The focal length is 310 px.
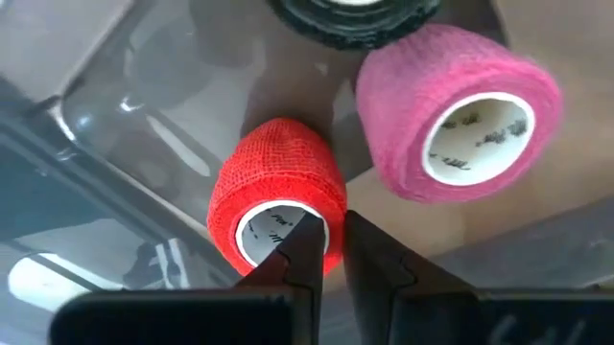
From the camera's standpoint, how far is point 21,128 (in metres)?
0.148

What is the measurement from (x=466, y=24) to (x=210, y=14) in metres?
0.096

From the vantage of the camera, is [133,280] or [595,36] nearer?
[595,36]

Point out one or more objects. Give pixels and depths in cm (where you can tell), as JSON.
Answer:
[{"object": "red roll", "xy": [279, 195], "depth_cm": 9.9}, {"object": "pink roll", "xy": [460, 109]}, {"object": "black roll", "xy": [354, 14], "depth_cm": 8.1}]

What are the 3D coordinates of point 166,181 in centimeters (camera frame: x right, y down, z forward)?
(-7.6, 0.6, 16.8)

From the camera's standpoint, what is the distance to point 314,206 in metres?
0.099

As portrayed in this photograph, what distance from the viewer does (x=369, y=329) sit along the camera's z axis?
76 mm

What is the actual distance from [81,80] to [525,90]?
0.535 feet

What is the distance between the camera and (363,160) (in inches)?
6.17

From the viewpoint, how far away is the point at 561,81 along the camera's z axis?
0.420 feet

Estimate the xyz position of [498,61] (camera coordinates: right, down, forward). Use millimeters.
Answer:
(51, -29, 81)

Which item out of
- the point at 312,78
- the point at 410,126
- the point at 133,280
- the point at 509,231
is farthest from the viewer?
the point at 133,280

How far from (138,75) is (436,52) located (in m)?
0.114

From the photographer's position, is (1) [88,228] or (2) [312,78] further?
(1) [88,228]

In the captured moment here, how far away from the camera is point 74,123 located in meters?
0.145

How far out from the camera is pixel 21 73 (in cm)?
12.8

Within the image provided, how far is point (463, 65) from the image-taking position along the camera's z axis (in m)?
0.083

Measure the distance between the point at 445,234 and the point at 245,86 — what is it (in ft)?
0.484
